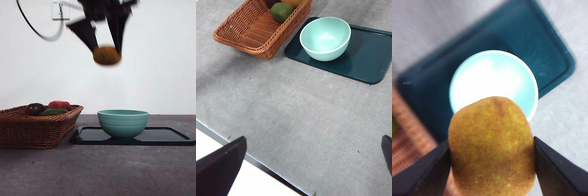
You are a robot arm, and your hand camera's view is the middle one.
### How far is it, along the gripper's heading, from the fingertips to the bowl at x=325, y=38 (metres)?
0.401 m.

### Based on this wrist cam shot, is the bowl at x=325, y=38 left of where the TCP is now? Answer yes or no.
No.

